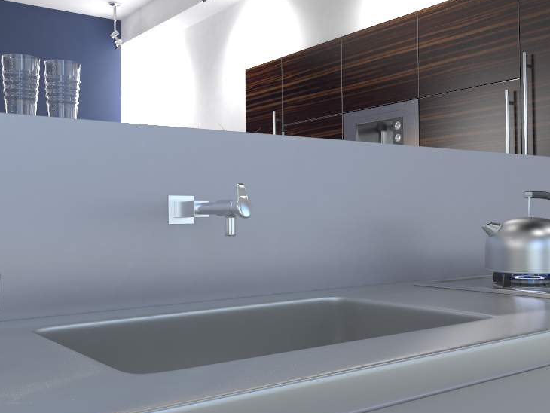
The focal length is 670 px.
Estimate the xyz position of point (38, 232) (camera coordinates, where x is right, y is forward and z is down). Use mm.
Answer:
(-456, 1320, 50)

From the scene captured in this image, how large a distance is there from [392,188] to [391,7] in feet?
10.8

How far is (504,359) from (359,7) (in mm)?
4479

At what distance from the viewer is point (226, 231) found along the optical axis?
4.30 feet

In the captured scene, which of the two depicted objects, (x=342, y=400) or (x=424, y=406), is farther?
(x=424, y=406)

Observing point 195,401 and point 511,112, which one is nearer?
point 195,401

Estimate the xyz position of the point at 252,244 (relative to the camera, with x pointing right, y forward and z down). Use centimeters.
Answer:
(-5, 160, 9)

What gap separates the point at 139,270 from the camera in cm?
144

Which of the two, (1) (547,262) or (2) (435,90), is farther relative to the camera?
(2) (435,90)

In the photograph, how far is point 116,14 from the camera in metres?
7.94

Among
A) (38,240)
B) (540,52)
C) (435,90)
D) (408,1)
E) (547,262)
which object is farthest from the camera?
(408,1)

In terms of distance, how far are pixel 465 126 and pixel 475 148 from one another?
0.17m

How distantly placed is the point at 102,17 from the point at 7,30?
110 cm

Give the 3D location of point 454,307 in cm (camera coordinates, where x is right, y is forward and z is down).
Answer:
(36, 134, 21)

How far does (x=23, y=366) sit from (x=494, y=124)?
360 centimetres

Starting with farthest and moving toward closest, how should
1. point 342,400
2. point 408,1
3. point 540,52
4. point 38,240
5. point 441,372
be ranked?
1. point 408,1
2. point 540,52
3. point 38,240
4. point 441,372
5. point 342,400

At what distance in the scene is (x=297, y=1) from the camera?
18.8 feet

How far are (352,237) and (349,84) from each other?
11.4 feet

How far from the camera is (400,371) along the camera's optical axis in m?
0.86

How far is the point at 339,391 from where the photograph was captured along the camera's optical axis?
2.62ft

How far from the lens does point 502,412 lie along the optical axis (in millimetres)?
1016

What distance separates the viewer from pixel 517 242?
61.9 inches

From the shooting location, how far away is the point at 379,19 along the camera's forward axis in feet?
16.1
